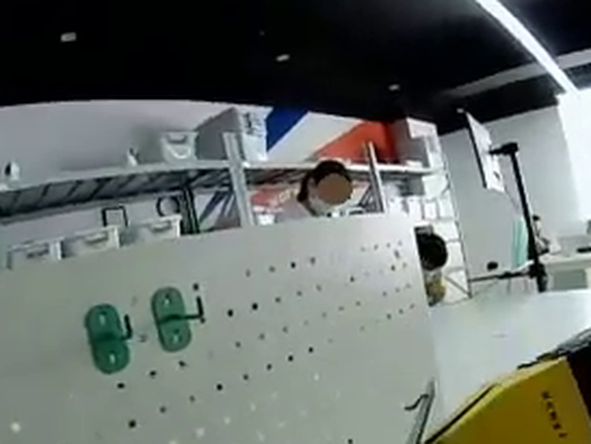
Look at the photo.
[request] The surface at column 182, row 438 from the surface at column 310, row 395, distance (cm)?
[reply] 13.4 cm
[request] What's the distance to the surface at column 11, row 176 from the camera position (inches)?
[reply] 76.9 in
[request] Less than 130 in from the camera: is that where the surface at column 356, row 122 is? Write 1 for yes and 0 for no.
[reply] 0
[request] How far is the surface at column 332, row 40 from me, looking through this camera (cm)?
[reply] 342.6 cm
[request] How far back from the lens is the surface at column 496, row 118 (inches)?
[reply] 214.0 in
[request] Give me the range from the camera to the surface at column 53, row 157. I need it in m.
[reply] 2.666 m
